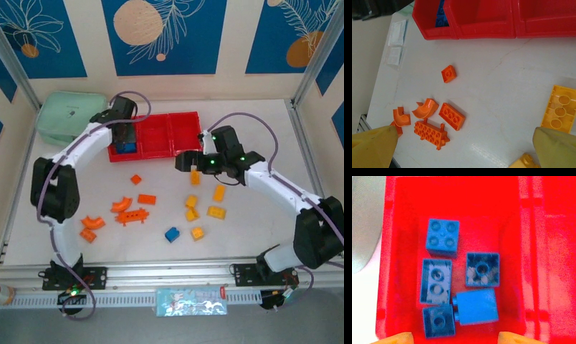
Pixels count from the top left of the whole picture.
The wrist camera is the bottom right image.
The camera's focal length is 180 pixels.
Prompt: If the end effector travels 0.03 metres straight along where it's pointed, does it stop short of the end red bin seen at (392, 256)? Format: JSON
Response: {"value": true}

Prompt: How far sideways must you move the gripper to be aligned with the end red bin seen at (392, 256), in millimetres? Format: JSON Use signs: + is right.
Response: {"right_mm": -51}

